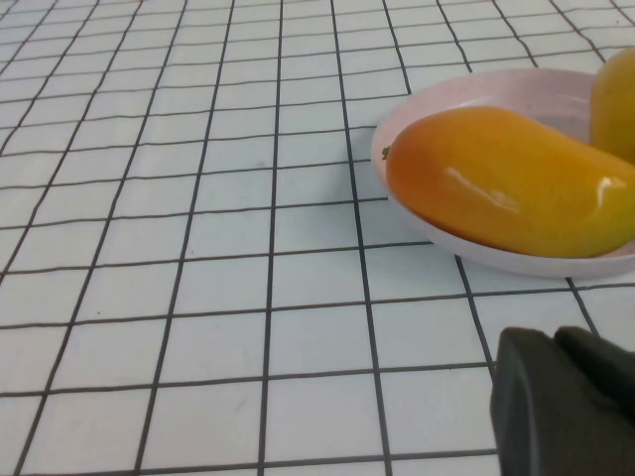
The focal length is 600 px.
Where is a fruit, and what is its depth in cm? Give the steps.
Position in the image: (501, 180)
Opposite edges: (493, 246), (534, 121)
Apparent size = √((534 - 493)² + (246 - 121)²) = 132 px
Actual size ≈ 6.4 cm
Distance from the camera = focal length × actual size / apparent size = 600 × 6.4 / 132 = 29.1 cm
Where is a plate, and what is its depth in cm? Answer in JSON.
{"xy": [554, 96], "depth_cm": 38.1}
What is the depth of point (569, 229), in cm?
25.9
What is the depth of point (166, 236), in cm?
33.0
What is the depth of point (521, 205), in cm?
26.6
